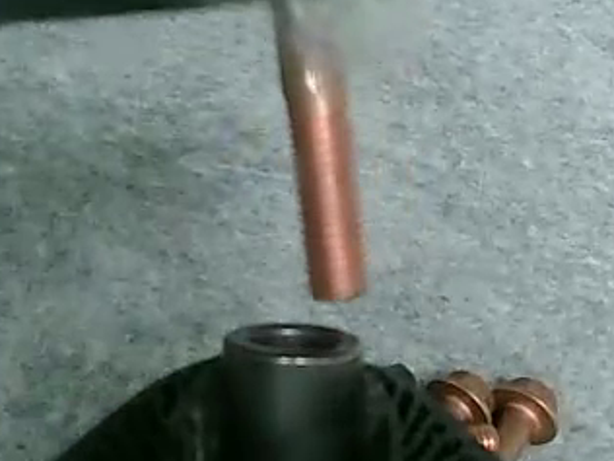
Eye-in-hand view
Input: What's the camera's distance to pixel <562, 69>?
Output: 38.1 centimeters
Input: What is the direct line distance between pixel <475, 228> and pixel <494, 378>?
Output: 6.1 centimeters
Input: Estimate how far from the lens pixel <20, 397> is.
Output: 22.0 centimeters
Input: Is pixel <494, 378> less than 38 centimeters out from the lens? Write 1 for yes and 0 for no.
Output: 1
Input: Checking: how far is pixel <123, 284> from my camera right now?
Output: 25.0 centimeters
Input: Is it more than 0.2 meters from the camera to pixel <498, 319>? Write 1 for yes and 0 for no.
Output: 1
